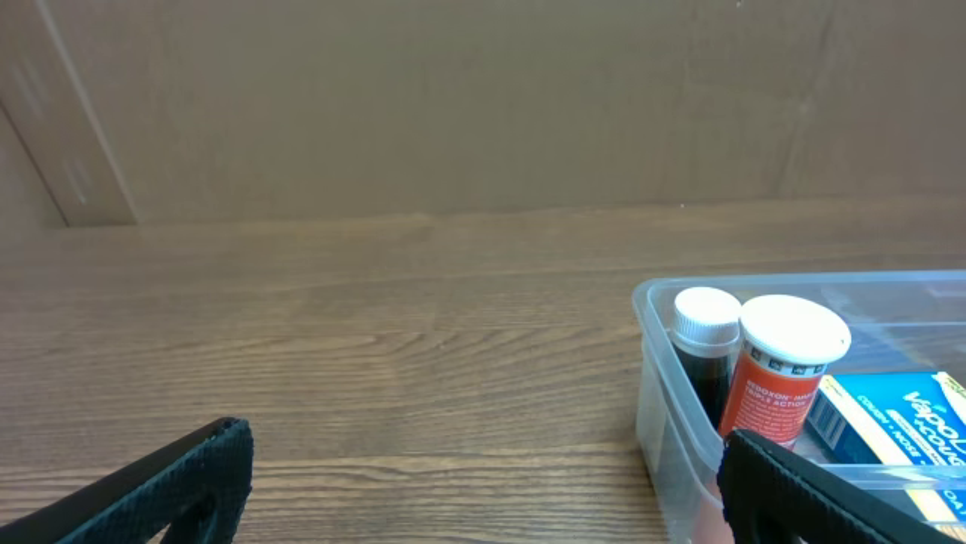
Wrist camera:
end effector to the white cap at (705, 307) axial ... 124 mm
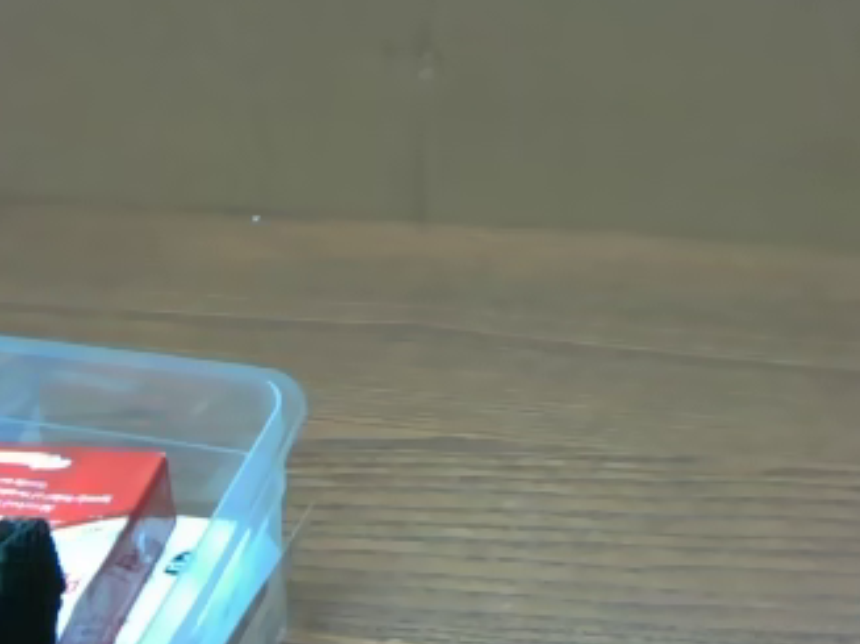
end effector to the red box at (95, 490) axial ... 144 mm
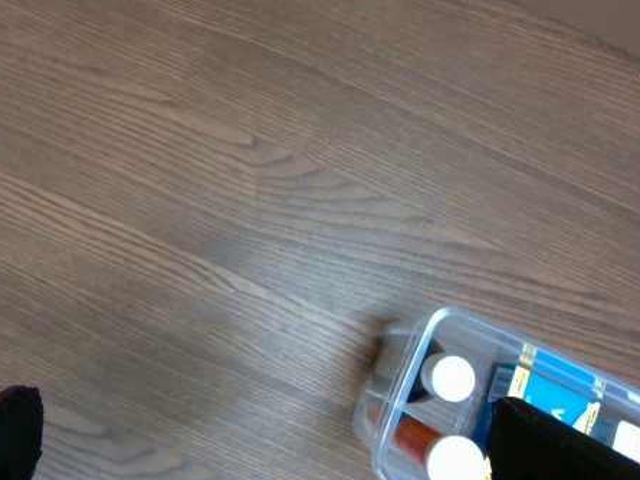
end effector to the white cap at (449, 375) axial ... 167 mm
